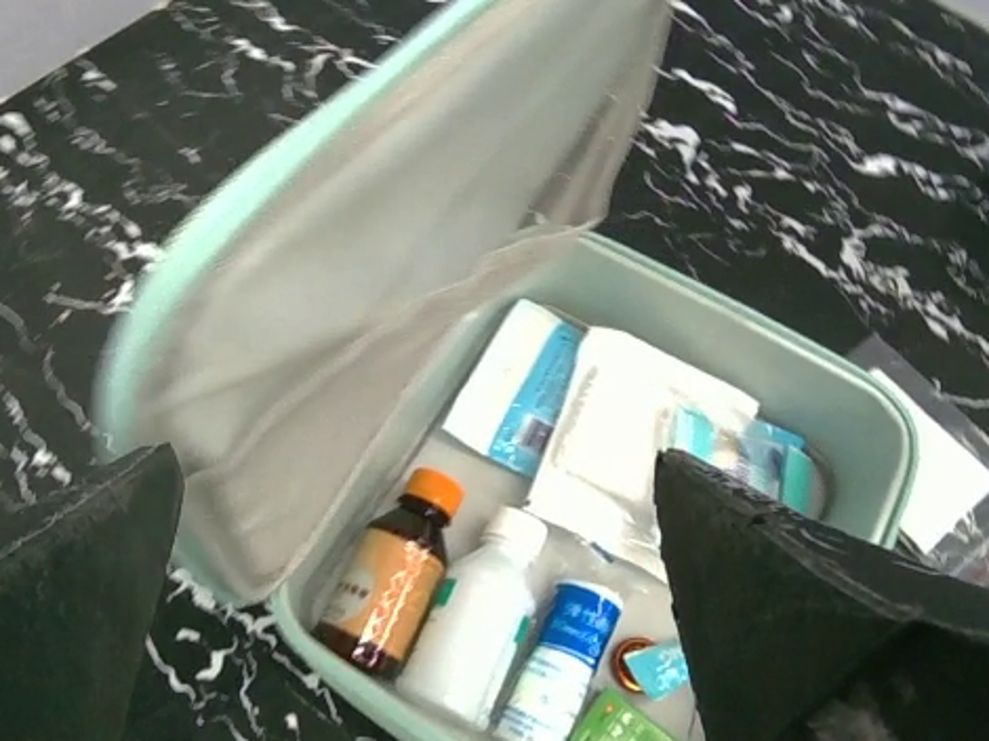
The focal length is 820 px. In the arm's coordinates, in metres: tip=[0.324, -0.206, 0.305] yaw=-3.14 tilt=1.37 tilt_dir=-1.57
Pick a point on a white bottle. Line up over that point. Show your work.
White bottle: at (482, 619)
Spot straight below the gripper: (409, 674)
Error right in the image ≈ 0.033 m
Error up in the image ≈ 0.024 m
Image right, in the arm's axes = (cos(yaw), sin(yaw)) = (cos(-3.14), sin(-3.14)) = (-1.000, -0.002)
Image up, in the arm's axes = (-sin(yaw), cos(yaw)) = (0.002, -1.000)
Move = error right · image right + error up · image up = 0.033 · (-1.000, -0.002) + 0.024 · (0.002, -1.000) = (-0.033, -0.024) m
Goal = tip + move = (0.324, -0.206) + (-0.033, -0.024) = (0.291, -0.230) m
Distance to move = √((-0.033)² + (-0.024)²) = 0.041 m
Lined up already (within 0.02 m)? 0.041 ≥ 0.02, so no
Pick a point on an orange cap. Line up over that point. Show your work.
Orange cap: at (434, 487)
Spot straight below the gripper: (409, 674)
Error right in the image ≈ 0.010 m
Error up in the image ≈ 0.088 m
Image right, in the arm's axes = (cos(yaw), sin(yaw)) = (cos(-3.14), sin(-3.14)) = (-1.000, -0.002)
Image up, in the arm's axes = (-sin(yaw), cos(yaw)) = (0.002, -1.000)
Move = error right · image right + error up · image up = 0.010 · (-1.000, -0.002) + 0.088 · (0.002, -1.000) = (-0.010, -0.088) m
Goal = tip + move = (0.324, -0.206) + (-0.010, -0.088) = (0.314, -0.294) m
Distance to move = √((-0.010)² + (-0.088)²) = 0.089 m
Lined up already (within 0.02 m)? 0.089 ≥ 0.02, so no
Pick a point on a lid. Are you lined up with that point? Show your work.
Lid: at (525, 533)
Spot straight below the gripper: (409, 674)
Error right in the image ≈ 0.055 m
Error up in the image ≈ 0.067 m
Image right, in the arm's axes = (cos(yaw), sin(yaw)) = (cos(-3.14), sin(-3.14)) = (-1.000, -0.002)
Image up, in the arm's axes = (-sin(yaw), cos(yaw)) = (0.002, -1.000)
Move = error right · image right + error up · image up = 0.055 · (-1.000, -0.002) + 0.067 · (0.002, -1.000) = (-0.055, -0.067) m
Goal = tip + move = (0.324, -0.206) + (-0.055, -0.067) = (0.269, -0.273) m
Distance to move = √((-0.055)² + (-0.067)²) = 0.087 m
Lined up (within 0.02 m)? 0.087 ≥ 0.02, so no
